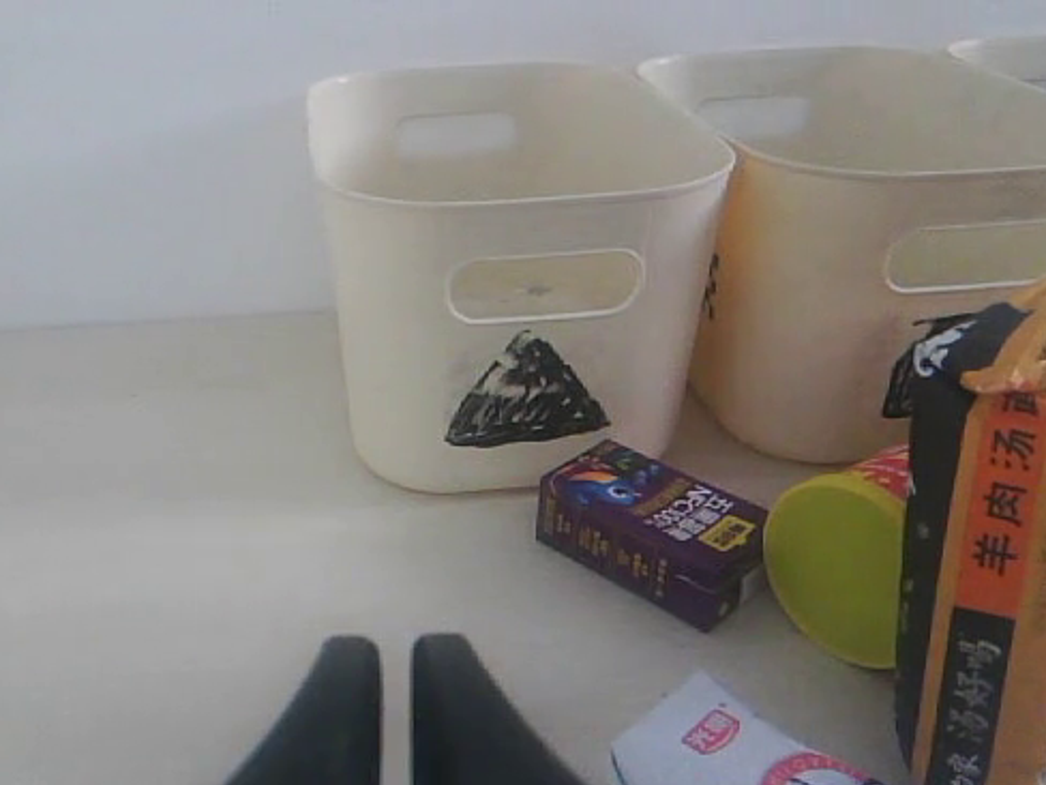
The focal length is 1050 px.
1. If a hook dragged the orange-brown bag at (995, 535) horizontally until it reached the nearer side edge of the picture, would it move right or left? Format: JSON
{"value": "right"}
2. Suppose the image is mirrored across its horizontal midline. Is the orange-brown bag at (995, 535) then left or right of centre? Format: JSON
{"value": "right"}
